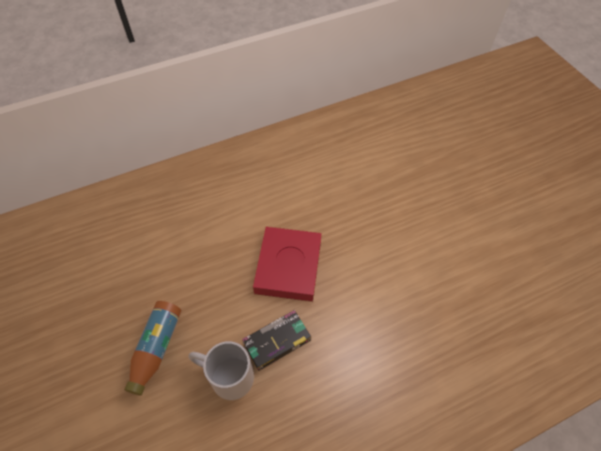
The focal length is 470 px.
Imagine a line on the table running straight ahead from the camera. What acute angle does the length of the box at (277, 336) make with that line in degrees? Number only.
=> 59
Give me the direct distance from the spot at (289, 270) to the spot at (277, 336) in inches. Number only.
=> 5.1
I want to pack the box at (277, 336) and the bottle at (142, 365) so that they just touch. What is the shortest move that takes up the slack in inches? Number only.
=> 4.8
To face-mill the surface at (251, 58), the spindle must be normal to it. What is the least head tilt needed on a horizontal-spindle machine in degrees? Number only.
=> 0
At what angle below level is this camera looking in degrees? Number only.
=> 57
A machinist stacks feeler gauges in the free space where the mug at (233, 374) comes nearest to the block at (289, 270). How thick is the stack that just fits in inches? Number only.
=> 4.8
